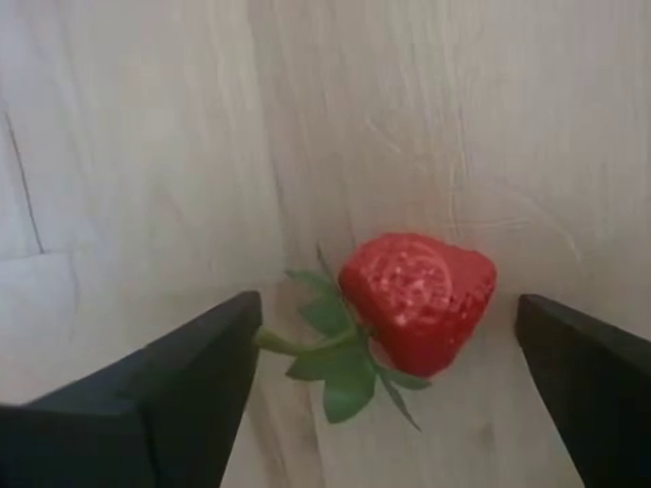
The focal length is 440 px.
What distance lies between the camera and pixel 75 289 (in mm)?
121

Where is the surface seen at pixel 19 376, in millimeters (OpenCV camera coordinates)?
(-84, 37, 127)

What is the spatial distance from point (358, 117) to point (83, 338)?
0.093 metres

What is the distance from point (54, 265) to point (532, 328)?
122 millimetres

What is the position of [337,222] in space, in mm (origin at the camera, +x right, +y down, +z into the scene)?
(3, -5, 107)

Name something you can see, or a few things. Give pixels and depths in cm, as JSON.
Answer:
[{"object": "red strawberry", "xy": [415, 301], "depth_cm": 9.0}]

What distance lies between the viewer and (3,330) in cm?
12.6

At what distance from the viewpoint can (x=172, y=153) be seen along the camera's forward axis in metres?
0.111

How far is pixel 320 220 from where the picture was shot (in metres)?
0.108

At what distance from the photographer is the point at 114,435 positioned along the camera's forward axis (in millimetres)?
53

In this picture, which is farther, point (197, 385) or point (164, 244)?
point (164, 244)

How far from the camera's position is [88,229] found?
11.8 cm

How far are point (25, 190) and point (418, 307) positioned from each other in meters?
0.104

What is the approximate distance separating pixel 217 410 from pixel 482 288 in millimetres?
59

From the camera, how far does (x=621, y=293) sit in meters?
0.099

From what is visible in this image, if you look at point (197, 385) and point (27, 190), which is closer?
point (197, 385)

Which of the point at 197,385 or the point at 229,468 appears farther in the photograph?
the point at 229,468

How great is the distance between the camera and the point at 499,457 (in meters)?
0.109
